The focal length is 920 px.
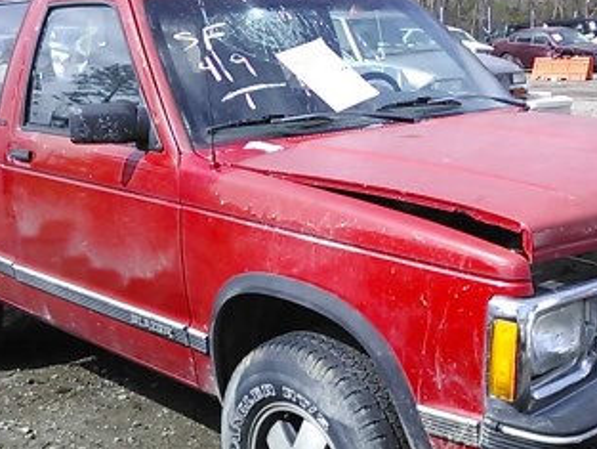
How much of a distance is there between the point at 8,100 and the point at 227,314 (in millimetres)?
1760

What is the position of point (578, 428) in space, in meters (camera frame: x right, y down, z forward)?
(0.71, 0.52, 2.25)

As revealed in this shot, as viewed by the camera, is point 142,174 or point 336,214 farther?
point 142,174

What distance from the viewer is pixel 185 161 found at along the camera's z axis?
3273mm

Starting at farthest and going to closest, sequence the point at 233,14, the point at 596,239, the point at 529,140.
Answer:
the point at 233,14 > the point at 529,140 > the point at 596,239

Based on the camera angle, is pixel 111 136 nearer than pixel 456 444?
No

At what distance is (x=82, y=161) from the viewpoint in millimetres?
3791

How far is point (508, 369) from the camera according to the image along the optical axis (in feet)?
7.36

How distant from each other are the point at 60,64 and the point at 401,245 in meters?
2.20

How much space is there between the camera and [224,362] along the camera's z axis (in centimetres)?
330

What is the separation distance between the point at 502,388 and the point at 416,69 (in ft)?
6.69

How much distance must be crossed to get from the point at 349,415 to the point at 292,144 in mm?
1040

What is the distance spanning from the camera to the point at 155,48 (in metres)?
3.53

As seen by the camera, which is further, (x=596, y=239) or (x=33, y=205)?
(x=33, y=205)

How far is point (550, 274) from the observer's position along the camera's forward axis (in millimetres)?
2418

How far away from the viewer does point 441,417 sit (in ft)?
7.96

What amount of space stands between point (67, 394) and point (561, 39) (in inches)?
1177

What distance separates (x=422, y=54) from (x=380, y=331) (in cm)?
191

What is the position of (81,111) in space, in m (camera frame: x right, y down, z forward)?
(-0.75, -0.39, 3.33)

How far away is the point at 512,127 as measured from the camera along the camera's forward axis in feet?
11.1

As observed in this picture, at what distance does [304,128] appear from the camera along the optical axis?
11.2 feet

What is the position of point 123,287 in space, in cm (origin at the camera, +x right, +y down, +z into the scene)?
(-68, 25, 370)

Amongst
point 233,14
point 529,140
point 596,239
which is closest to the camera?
point 596,239
